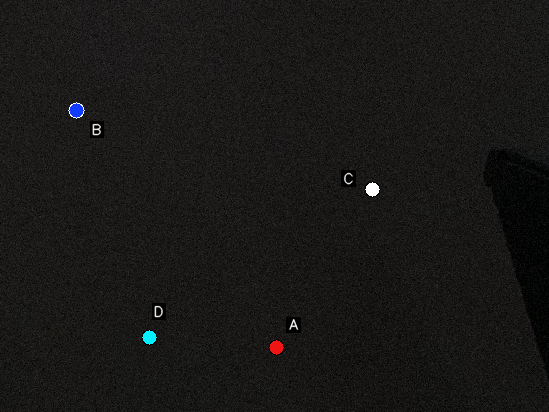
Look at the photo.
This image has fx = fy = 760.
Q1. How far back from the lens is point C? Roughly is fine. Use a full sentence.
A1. Seen from the camera, point C lies at a depth of 13 cm.

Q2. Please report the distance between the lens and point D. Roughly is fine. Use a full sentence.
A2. Relative to the camera, point D sits at a depth of 12 cm.

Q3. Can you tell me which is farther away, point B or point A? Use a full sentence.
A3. As for point B and point A, the farther away is point B.

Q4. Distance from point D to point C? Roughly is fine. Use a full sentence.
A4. Point C and point D are 5 cm apart.

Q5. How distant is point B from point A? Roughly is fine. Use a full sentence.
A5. The distance separating point A and point B is roughly 6 cm.

